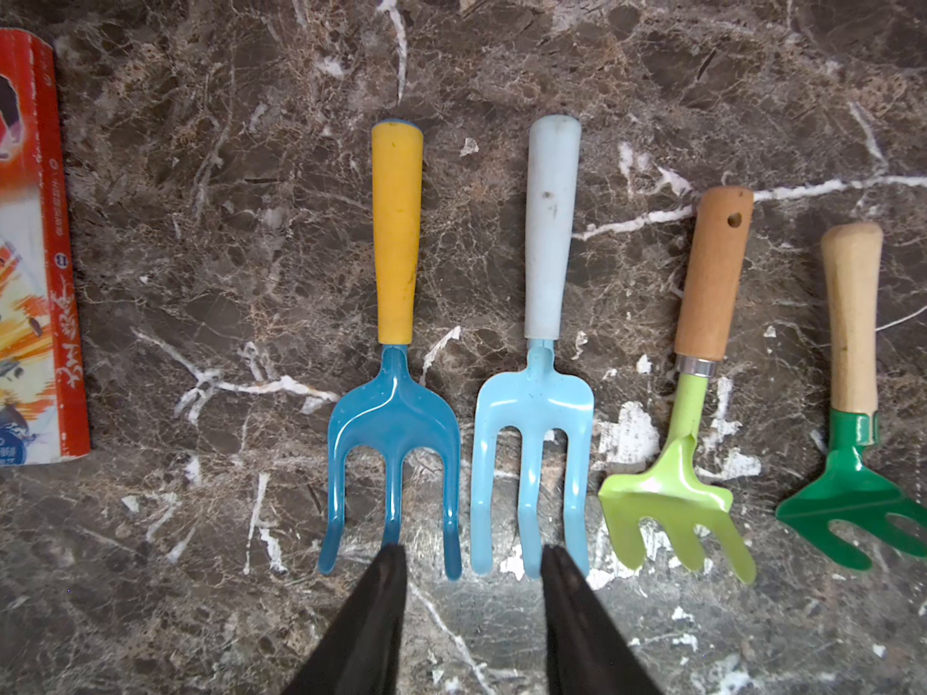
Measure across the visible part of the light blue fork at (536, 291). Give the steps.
Actual size ≈ 21.5 cm
Edge pixels: (528, 575), (541, 119)
Apparent size = √((541 − 528)² + (575 − 119)²) = 456 px
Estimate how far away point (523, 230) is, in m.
0.211
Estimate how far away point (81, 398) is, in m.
0.209
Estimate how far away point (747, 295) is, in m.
0.213
